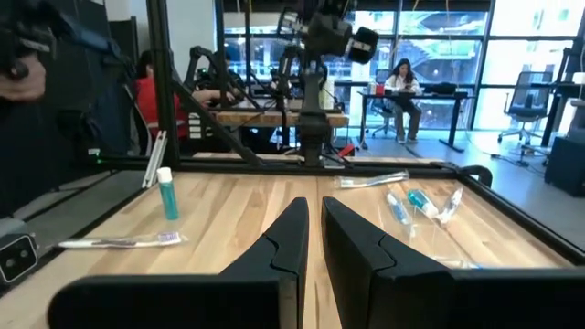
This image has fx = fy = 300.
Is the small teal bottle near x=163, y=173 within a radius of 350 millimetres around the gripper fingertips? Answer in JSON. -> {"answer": false}
